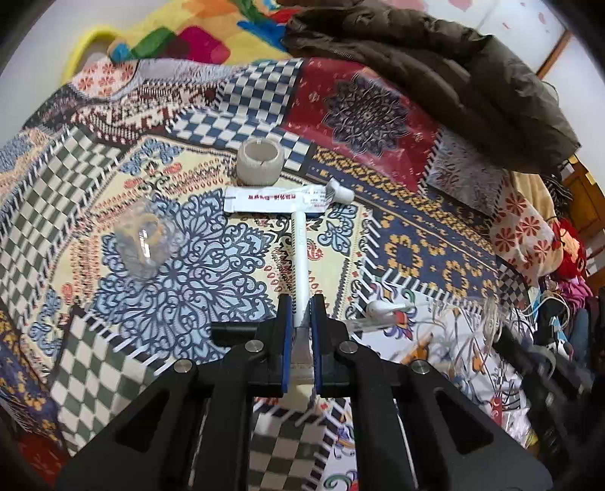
Prompt: Less than 8.5 cm from the camera: is that where pixel (163, 187) is? Answer yes or no.
Response: no

Prompt: By how much does the camera's distance to the brown jacket at (435, 64) exceed its distance to the tape roll at (260, 158)? I need it in cm.
Response: roughly 3.6 cm

Prompt: Give the depth of the white tube at (287, 198) relative to the camera. I need it in cm.
Response: roughly 17.4 cm

Prompt: Camera distance of the white plastic razor at (301, 261)? I need it in cm.
Response: roughly 12.9 cm

Prompt: Tell me the distance between the tape roll at (260, 158) and pixel (411, 181). I need it in cm.
Response: roughly 21.4 cm

Prompt: I'm wondering how far the brown jacket at (435, 64) is from the white tube at (287, 198). I need it in cm.
Response: roughly 28.6 cm

Prompt: Is pixel (373, 196) or is pixel (326, 241) the farther one from the camera?
Response: pixel (373, 196)

